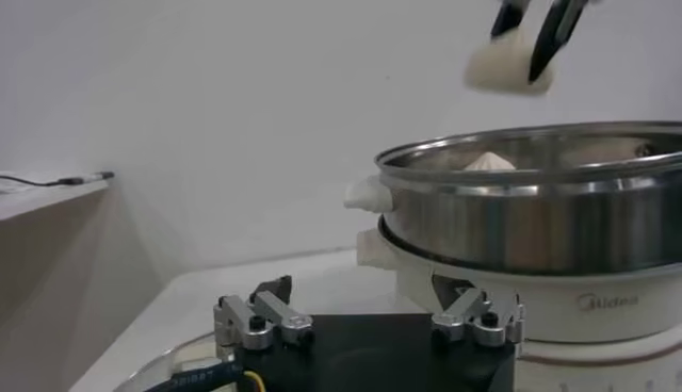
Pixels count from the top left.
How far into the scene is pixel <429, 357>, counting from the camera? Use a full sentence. The camera is separated from pixel <429, 357> by 14.0 centimeters.
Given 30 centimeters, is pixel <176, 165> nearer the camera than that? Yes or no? No.
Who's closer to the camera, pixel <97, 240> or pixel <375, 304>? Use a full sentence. Depth-wise, of pixel <97, 240> and pixel <375, 304>, the nearer is pixel <375, 304>.
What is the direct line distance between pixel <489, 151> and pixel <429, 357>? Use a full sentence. Going straight from pixel <489, 151> to pixel <429, 357> covers 37.5 centimeters.
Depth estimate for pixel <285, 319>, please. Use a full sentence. The distance from the camera to pixel <285, 319> is 16.3 centimeters.
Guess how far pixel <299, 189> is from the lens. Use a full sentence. The distance between the lens and pixel <299, 189> is 67.7 centimeters.
